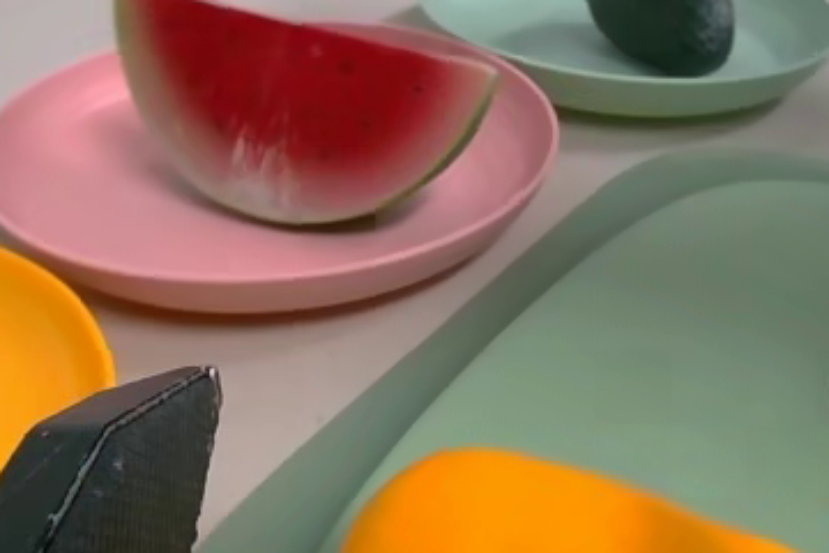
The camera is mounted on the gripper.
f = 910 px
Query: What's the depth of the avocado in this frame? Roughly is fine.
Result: Depth: 15 inches.
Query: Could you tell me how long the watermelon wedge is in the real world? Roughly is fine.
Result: Estimated 4 inches.
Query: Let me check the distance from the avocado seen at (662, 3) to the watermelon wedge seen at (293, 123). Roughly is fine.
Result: It's about 7 inches.
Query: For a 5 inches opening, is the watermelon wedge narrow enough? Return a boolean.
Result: true
